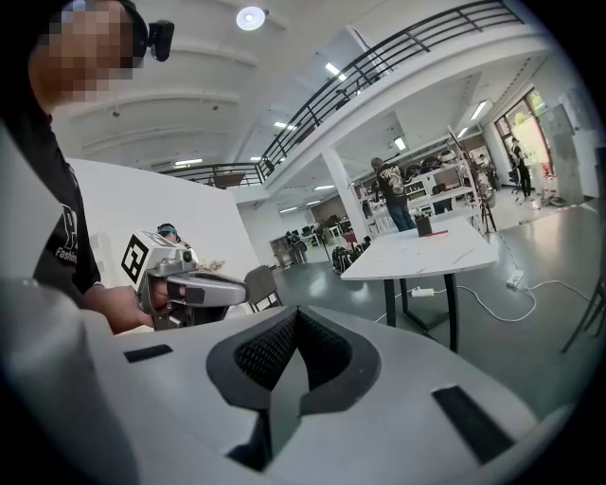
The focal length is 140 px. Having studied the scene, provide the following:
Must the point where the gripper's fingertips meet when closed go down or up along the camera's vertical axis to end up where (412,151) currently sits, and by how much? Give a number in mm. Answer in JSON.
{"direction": "up", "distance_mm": 1462}

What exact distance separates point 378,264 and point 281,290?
113.81 inches

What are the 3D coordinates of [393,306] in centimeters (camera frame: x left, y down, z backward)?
(-54.5, 40.6, -72.2)

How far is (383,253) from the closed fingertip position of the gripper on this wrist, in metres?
0.863

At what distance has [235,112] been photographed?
12.809 ft

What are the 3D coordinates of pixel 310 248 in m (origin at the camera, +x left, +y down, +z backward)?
(-0.334, 0.419, -5.845)

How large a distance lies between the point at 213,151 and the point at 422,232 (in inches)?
309.22

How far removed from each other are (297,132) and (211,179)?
111.84 inches

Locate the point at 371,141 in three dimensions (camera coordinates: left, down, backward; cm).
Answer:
(-192.8, -268.2, -329.0)

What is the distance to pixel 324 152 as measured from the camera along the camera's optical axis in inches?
105.83

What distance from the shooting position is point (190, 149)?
4642 mm

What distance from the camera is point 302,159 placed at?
311.5 centimetres

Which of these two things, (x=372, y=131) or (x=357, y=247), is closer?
(x=357, y=247)

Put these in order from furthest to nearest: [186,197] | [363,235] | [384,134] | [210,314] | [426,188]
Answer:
[426,188], [384,134], [363,235], [186,197], [210,314]

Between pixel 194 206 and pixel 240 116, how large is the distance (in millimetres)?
4589

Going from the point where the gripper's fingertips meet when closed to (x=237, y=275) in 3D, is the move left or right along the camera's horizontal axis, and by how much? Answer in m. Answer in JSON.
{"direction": "left", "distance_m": 0.930}

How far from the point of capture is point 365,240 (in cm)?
216.7

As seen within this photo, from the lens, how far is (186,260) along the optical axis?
195 millimetres

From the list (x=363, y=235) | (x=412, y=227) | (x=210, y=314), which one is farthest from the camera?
(x=363, y=235)

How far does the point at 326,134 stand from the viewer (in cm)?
248.3

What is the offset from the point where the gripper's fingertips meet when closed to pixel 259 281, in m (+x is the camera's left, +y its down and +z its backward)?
(0.523, 0.494, -1.616)

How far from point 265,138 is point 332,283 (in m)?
6.653

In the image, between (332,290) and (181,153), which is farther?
(181,153)

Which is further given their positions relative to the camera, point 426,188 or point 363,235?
point 426,188

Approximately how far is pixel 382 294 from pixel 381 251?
1034 mm

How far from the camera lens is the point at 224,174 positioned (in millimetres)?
3730

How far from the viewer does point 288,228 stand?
5599mm
